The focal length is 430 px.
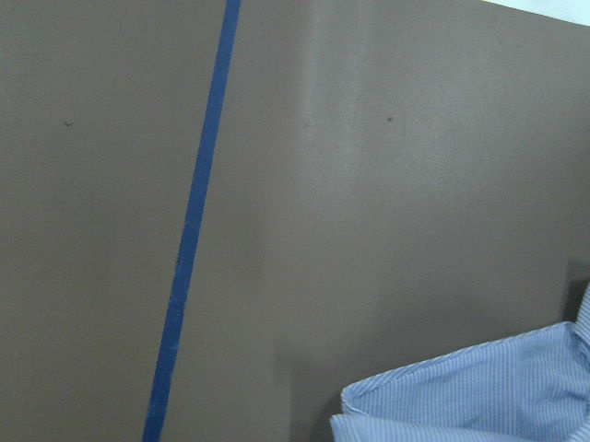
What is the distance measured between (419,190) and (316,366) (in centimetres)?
13.6

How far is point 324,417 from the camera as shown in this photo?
0.834ft

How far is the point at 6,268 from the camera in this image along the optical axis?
245 mm

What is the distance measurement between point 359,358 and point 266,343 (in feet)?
0.192

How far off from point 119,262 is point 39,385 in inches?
3.06

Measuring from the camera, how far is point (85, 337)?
0.244 metres

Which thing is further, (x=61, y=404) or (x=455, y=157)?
(x=455, y=157)

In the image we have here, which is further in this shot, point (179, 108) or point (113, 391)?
point (179, 108)

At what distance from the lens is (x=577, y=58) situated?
1.109 ft

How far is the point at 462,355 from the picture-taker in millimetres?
272

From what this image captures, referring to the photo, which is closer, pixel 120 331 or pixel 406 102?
pixel 120 331

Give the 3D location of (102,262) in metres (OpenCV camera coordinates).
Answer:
(-0.114, 0.023, 0.253)

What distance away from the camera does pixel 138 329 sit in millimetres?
249

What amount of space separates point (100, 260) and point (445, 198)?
226 millimetres

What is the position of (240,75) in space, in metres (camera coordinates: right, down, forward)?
(-0.038, -0.101, 0.292)

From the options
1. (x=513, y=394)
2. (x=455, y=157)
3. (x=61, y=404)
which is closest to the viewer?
(x=61, y=404)

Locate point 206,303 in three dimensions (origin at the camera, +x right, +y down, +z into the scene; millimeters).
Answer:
(-53, 48, 257)

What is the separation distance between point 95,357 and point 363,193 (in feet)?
0.626

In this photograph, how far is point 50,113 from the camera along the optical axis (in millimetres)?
268

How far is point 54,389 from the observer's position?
236 millimetres

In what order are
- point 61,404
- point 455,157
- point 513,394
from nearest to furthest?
1. point 61,404
2. point 513,394
3. point 455,157

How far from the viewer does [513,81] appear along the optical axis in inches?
12.76

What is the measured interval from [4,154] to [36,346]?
4.61 inches
